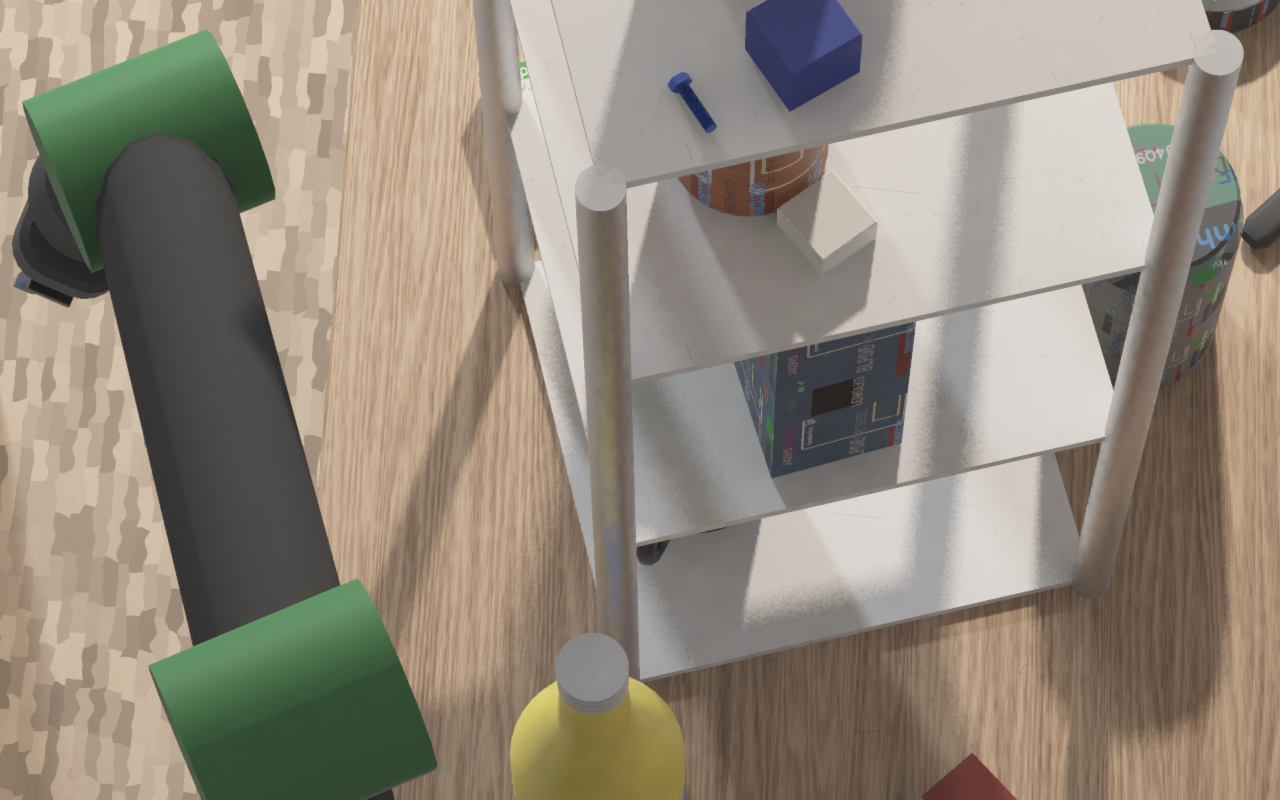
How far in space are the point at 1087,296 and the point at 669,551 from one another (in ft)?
0.781

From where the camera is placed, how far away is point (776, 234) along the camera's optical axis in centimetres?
181.8

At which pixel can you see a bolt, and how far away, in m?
(691, 100), 1.629 m

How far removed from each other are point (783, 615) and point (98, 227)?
498 millimetres

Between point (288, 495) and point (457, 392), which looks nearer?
point (288, 495)

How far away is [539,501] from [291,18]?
1.061 m

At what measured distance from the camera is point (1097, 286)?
2097mm

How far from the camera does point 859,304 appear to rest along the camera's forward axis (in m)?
1.806

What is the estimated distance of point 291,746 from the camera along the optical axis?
1560 millimetres

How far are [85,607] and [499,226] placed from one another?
0.920 meters

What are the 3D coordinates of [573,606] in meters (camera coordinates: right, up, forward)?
(-0.032, -0.100, 2.157)

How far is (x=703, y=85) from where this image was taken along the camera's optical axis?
1.638 meters

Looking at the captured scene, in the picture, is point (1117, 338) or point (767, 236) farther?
point (1117, 338)

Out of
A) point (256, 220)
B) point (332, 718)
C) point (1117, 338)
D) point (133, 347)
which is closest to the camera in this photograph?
point (332, 718)

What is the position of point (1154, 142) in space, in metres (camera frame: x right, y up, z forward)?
(0.242, 0.121, 2.091)

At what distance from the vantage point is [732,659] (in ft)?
7.027

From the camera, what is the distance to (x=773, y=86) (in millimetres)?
1635

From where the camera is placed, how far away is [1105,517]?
2056mm
